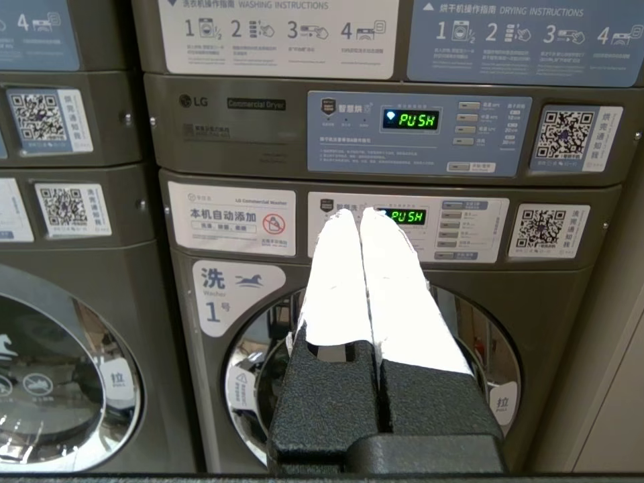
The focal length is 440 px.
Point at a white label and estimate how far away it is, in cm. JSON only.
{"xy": [325, 39], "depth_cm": 51.7}
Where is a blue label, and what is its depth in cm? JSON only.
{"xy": [545, 42], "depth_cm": 51.0}
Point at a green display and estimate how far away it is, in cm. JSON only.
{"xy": [411, 219], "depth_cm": 62.0}
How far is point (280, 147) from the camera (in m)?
0.582
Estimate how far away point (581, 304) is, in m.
0.764
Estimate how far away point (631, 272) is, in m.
0.688
